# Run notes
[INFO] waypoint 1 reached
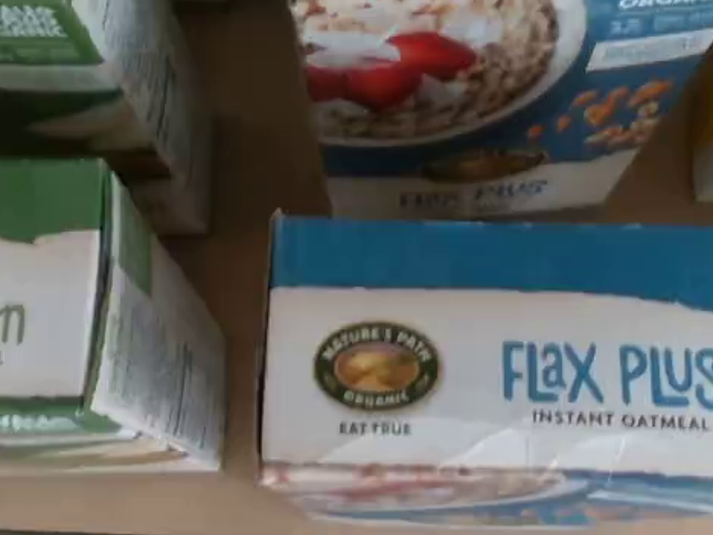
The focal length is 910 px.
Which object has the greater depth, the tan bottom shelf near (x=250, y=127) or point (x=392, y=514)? the tan bottom shelf near (x=250, y=127)
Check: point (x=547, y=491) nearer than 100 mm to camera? no
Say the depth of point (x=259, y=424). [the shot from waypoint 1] 213 mm
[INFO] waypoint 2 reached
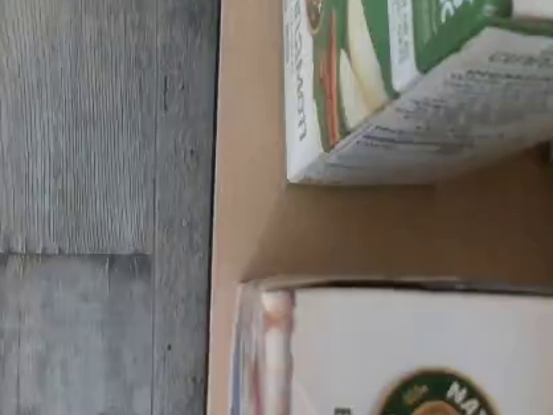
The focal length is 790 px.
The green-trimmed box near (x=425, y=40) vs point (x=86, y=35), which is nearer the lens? the green-trimmed box near (x=425, y=40)
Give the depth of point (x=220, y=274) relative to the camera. 327 mm
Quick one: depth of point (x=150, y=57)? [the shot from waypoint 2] 414 mm
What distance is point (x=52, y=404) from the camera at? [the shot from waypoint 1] 214 mm
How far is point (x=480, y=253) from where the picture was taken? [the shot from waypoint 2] 335 mm
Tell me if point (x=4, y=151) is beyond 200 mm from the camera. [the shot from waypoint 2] yes
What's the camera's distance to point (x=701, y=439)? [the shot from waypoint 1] 207 mm
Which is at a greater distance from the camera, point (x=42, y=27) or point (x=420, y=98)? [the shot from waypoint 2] point (x=42, y=27)
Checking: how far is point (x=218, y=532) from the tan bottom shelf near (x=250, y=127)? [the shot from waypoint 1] 191 mm
